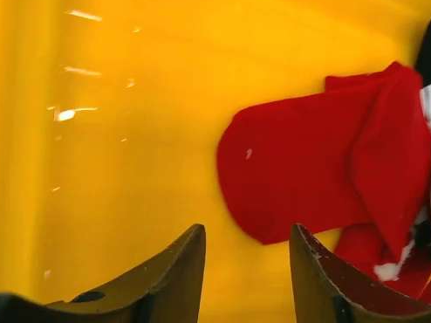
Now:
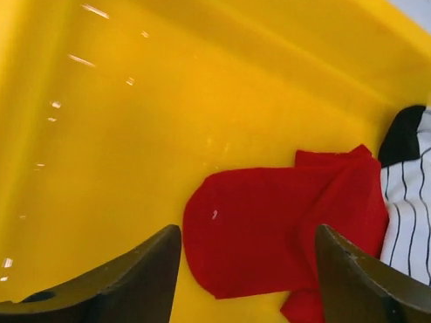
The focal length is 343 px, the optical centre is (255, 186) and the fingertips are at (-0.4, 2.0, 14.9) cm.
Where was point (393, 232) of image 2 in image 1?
out of view
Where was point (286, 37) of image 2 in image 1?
out of view
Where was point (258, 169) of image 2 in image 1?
[288, 100]
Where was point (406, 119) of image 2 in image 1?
out of view
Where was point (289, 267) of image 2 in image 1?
[338, 202]
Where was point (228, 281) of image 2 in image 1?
[273, 223]
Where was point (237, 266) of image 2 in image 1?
[281, 206]
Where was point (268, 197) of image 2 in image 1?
[304, 128]
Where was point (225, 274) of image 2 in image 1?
[269, 216]
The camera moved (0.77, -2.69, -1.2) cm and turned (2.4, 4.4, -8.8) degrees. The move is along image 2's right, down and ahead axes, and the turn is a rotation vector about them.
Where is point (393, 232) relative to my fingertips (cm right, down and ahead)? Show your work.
Same point in image 1: out of view, so can't triangulate
Depth ~ 23.6 cm
Right of the camera = (x - centre x) * depth / focal length = (393 - 255) * 23.6 / 343 = 9.5 cm
Down from the camera = (y - centre y) * depth / focal length = (232 - 186) * 23.6 / 343 = 3.2 cm
From the fingertips = (right, down, depth) - fingertips = (9.5, 3.2, 23.6) - (-0.4, 2.0, 14.9) = (9.9, 1.2, 8.7) cm
Between the fingers? no
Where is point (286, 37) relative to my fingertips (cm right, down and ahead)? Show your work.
Same point in image 1: out of view, so can't triangulate
Depth ~ 19.5 cm
Right of the camera = (x - centre x) * depth / focal length = (286 - 255) * 19.5 / 343 = 1.8 cm
Down from the camera = (y - centre y) * depth / focal length = (37 - 186) * 19.5 / 343 = -8.5 cm
From the fingertips = (right, down, depth) - fingertips = (1.8, -8.5, 19.5) - (-0.4, 2.0, 14.9) = (2.2, -10.5, 4.6) cm
Between the fingers? no
